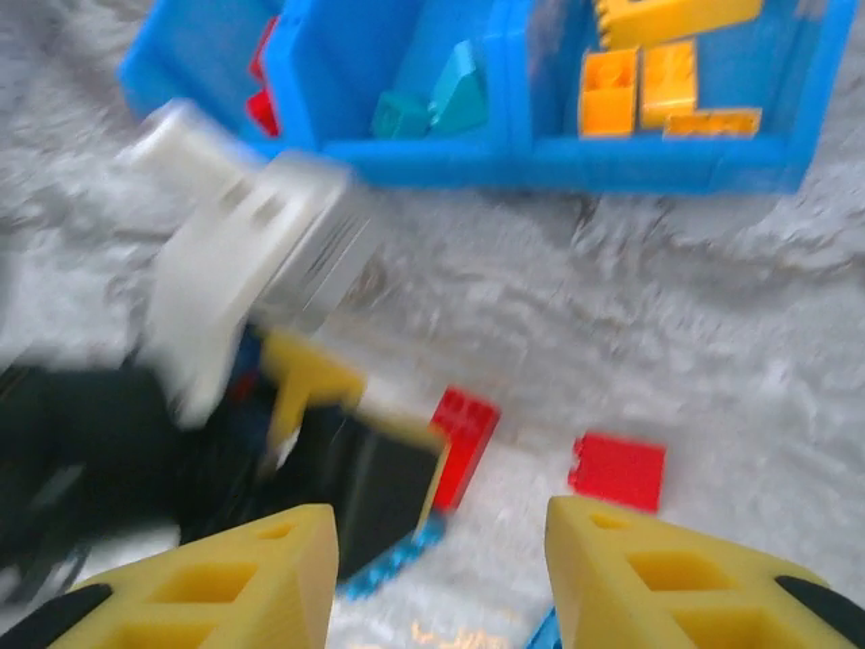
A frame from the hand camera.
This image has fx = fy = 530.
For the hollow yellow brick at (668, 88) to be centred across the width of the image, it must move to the left.
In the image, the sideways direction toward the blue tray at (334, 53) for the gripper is left.
